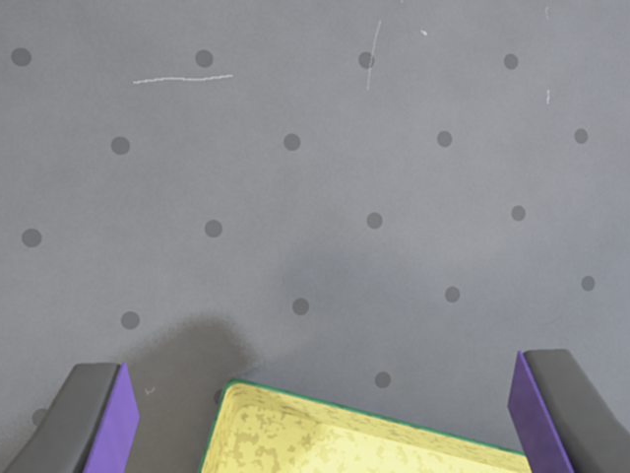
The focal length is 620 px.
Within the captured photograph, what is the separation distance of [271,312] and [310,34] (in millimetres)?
76

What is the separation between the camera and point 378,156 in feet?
0.569

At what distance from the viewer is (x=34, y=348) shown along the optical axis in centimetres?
15.3

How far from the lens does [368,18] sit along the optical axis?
0.173 metres

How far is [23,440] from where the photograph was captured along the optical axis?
0.152 m

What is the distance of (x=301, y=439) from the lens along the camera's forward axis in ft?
0.447

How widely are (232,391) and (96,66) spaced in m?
0.088

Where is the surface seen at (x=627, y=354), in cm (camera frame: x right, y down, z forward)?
(9.6, 3.6, 19.2)

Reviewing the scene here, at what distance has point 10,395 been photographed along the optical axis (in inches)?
5.97

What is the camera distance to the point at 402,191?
6.89 inches

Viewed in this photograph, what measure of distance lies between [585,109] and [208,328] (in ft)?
0.423

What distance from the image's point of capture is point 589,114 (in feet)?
0.620

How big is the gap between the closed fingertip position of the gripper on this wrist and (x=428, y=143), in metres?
0.087

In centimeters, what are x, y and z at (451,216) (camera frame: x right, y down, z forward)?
(3.9, -0.6, 17.9)

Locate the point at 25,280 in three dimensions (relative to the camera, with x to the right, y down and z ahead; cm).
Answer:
(-7.1, 1.1, 15.2)

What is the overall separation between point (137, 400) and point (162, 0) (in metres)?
0.103

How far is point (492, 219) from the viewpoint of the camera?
0.182 m

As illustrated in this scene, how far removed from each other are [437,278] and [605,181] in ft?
0.204

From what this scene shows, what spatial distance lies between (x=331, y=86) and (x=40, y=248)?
3.41 inches
